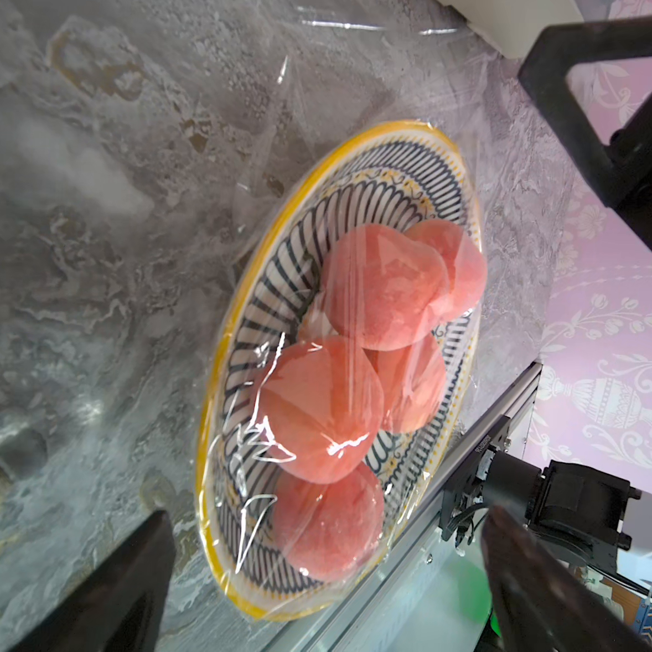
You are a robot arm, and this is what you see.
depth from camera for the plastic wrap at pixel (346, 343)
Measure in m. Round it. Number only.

0.13

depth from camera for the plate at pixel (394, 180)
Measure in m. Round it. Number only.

0.16

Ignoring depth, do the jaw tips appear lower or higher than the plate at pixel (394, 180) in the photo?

lower

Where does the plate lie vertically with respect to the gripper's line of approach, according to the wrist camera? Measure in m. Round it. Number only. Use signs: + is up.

0.06

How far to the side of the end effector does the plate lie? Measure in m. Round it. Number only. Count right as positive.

0.03

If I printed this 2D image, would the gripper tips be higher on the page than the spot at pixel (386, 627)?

yes

